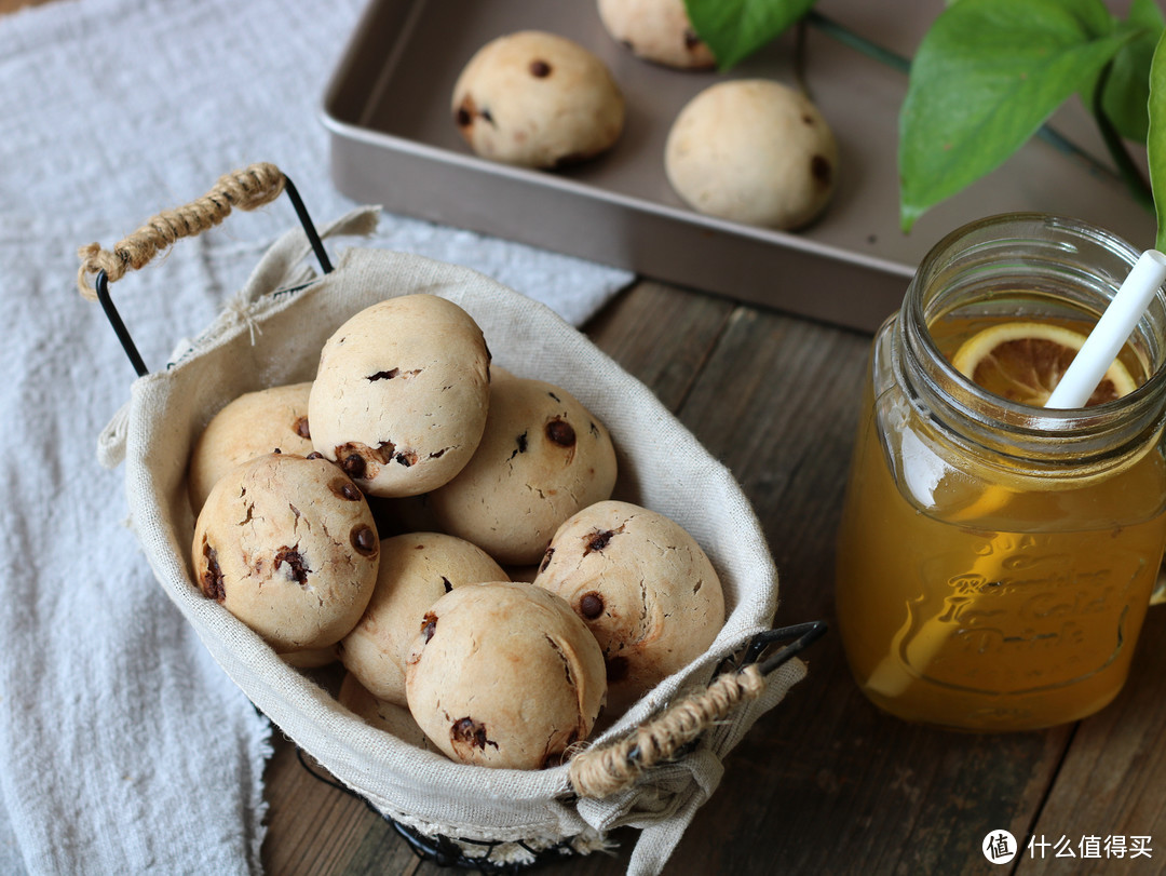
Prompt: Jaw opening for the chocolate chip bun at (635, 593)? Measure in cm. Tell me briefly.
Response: Around 5 centimeters across.

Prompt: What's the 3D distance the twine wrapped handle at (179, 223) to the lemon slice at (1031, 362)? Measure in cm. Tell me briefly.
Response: Roughly 25 centimeters.

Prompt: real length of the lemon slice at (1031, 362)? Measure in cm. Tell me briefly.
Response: Looks like 5 centimeters.

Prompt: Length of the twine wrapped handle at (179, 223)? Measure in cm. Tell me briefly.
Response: 6 centimeters end to end.

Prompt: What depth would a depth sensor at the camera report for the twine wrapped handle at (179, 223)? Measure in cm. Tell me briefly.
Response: 45 centimeters.

